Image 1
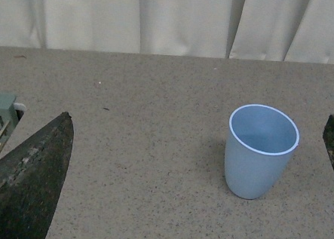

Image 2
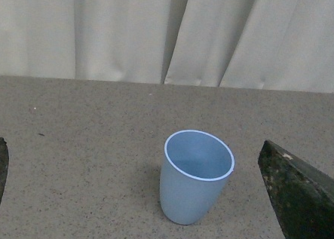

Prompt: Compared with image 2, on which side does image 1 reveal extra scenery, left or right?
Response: left

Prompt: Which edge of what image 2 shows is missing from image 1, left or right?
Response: right

